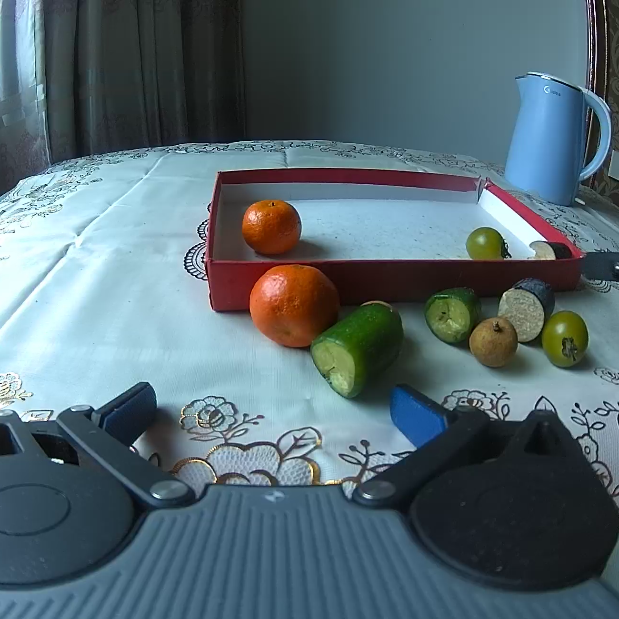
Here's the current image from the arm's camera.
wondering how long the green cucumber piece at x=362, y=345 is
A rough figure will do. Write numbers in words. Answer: five centimetres
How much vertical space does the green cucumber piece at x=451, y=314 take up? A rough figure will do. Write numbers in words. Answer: three centimetres
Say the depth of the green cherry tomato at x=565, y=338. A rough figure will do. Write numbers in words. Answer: sixteen centimetres
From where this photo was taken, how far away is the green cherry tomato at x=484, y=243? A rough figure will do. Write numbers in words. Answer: twenty-five centimetres
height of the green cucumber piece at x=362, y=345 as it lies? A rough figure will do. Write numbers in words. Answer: three centimetres
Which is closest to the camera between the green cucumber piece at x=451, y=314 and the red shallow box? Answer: the green cucumber piece
